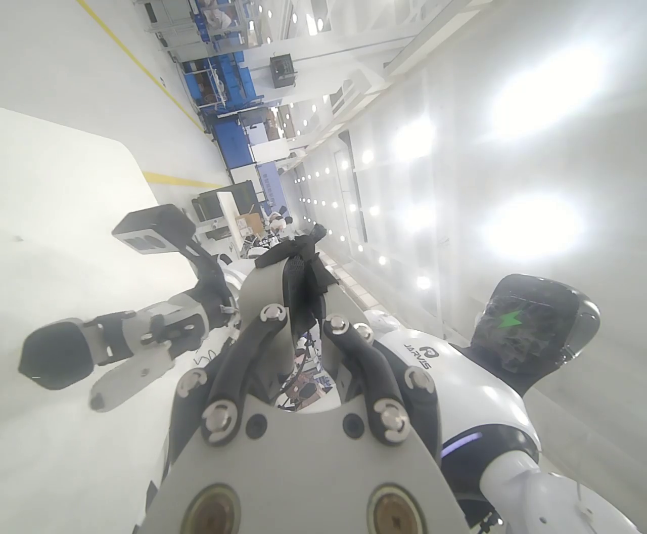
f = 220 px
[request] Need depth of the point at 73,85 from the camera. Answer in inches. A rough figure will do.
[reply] about 57 inches
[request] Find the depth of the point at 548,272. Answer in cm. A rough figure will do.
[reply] about 317 centimeters
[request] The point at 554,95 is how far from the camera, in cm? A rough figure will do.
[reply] about 265 centimeters
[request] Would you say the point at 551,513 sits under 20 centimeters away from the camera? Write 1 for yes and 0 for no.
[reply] 0
